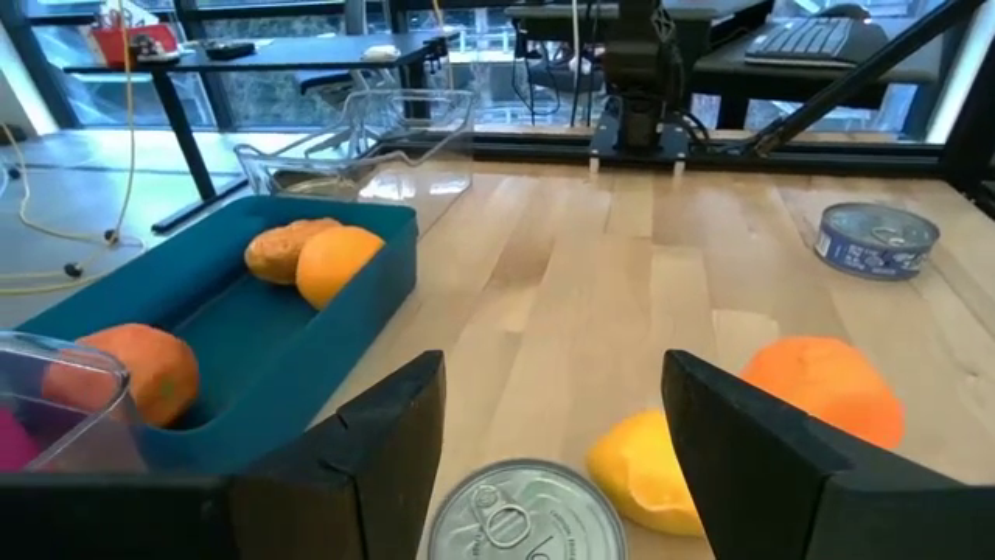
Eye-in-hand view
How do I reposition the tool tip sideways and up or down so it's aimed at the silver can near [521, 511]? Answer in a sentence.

Adjust 2 millimeters to the left and 121 millimeters down.

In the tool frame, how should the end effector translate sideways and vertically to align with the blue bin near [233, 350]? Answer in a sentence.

Aligning the claw with the blue bin near [233, 350] in the gripper's own frame takes 221 millimeters to the left and 127 millimeters down.

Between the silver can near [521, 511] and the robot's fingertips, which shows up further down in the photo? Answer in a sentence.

The silver can near [521, 511] is further down in the photo.

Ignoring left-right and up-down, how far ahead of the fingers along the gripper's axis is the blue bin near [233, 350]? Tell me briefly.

252 millimeters from the fingertips.

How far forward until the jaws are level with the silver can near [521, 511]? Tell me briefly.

Estimated 84 millimeters.

